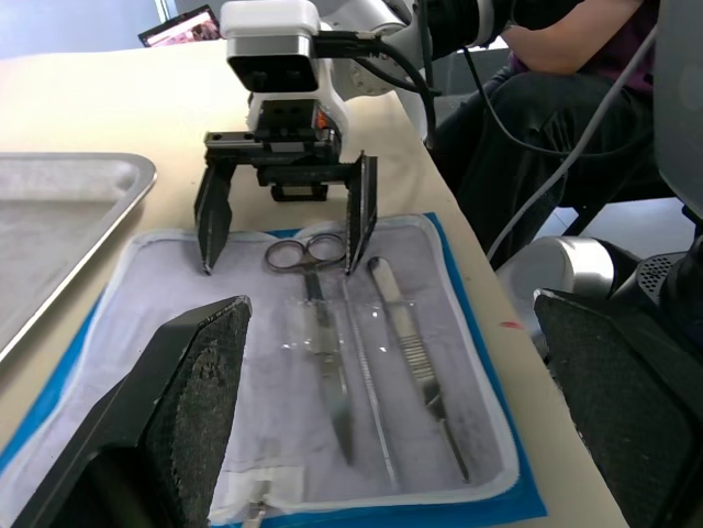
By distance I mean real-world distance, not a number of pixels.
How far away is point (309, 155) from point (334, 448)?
0.159m

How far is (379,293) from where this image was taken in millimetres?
200

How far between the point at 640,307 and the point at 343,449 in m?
0.273

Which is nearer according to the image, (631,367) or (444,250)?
(631,367)

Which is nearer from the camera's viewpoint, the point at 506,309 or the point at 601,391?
the point at 601,391

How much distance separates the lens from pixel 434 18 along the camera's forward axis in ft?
0.991

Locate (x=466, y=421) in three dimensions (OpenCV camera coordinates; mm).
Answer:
(38, 55, 146)

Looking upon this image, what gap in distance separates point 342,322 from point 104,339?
0.320 feet

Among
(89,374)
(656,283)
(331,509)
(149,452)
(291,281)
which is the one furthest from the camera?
(656,283)

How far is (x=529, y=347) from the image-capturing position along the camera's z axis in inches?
6.72

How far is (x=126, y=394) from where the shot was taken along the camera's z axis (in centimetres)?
6.0

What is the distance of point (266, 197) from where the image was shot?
278 millimetres

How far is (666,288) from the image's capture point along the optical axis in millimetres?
295

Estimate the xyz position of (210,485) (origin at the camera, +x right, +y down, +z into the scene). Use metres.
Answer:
(-0.024, 0.038, 0.071)

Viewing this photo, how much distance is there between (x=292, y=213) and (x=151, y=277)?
89 mm

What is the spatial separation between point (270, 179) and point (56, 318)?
0.429 feet

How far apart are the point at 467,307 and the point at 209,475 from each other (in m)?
0.146

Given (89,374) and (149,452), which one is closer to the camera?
(149,452)

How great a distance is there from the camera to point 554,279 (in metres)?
0.383

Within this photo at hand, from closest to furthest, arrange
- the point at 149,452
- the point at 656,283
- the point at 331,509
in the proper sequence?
the point at 149,452 → the point at 331,509 → the point at 656,283

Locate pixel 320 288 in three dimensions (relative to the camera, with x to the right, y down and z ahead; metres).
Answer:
(-0.015, 0.013, 0.204)

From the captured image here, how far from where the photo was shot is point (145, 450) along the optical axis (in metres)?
0.054

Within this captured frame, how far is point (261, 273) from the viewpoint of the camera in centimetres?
21.3
